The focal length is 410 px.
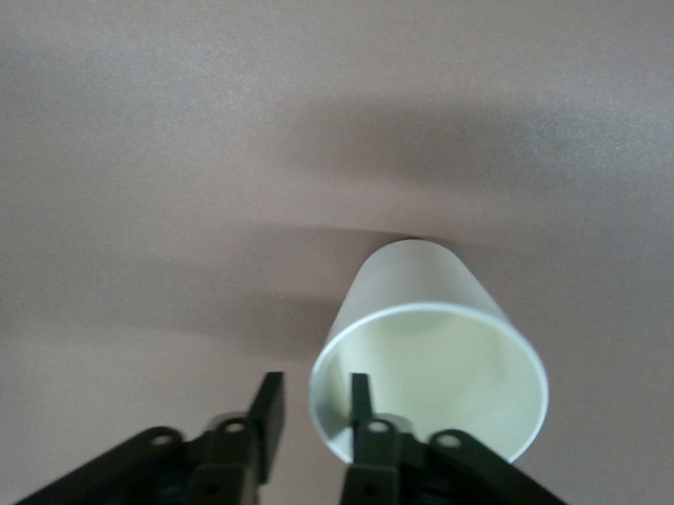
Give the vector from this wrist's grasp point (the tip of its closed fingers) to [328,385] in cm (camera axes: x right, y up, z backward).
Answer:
(0.6, 2.0, 2.9)

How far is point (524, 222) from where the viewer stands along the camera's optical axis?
198 mm

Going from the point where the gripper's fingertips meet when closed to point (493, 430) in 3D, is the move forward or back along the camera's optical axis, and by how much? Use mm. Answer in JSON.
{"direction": "back", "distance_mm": 22}

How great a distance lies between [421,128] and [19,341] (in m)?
0.242

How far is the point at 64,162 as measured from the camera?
19.1 centimetres

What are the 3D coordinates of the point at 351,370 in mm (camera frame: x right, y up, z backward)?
(4, -46, -165)

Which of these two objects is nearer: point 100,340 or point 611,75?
point 611,75

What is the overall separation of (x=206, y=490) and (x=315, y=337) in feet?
0.438

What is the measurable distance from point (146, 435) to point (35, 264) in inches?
5.82

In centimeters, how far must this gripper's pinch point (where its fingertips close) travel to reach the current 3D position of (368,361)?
3.3

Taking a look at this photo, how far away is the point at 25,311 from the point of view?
21.8 cm

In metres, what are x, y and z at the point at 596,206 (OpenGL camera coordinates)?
(0.124, 0.024, -0.195)

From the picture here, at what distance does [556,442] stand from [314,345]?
15.8 cm

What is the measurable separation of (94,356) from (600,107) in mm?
286

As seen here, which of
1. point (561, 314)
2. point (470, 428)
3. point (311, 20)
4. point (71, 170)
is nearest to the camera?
point (470, 428)

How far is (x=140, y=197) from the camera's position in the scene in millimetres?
196

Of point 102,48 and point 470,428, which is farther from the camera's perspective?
point 102,48

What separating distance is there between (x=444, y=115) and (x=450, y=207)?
0.140 feet

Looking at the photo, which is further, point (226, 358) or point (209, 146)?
point (226, 358)

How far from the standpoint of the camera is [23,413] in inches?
9.46

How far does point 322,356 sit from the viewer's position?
0.396ft

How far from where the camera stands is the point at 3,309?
0.217 m

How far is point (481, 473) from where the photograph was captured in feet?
0.323

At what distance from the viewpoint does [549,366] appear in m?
0.225

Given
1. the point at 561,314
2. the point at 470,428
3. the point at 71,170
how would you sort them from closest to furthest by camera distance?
1. the point at 470,428
2. the point at 71,170
3. the point at 561,314

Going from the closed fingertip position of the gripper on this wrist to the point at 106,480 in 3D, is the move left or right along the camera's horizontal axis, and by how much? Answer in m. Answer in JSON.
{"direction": "left", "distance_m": 0.045}

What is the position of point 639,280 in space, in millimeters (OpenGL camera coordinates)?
(154, -12, -208)
